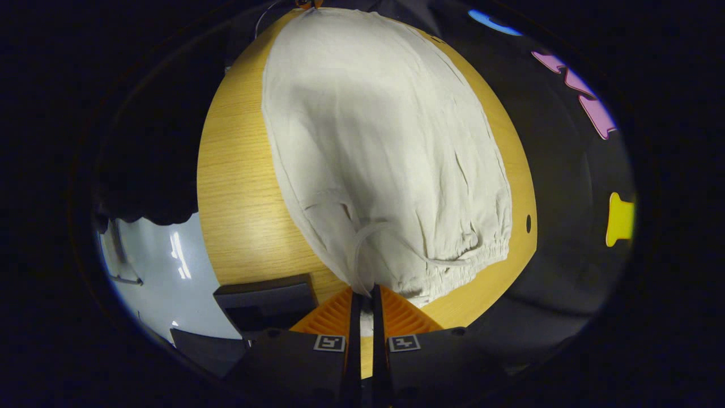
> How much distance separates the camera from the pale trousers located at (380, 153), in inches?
Roughly 5.6 inches.
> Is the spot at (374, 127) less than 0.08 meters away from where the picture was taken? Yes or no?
no
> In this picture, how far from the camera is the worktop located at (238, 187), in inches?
The camera is 4.1 inches from the worktop located at (238, 187).
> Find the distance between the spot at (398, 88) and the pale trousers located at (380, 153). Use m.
Roughly 0.097 meters.
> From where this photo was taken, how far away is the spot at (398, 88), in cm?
The camera is 15.2 centimeters from the spot at (398, 88).
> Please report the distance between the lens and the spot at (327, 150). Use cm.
Somewhere near 12.6 centimeters.
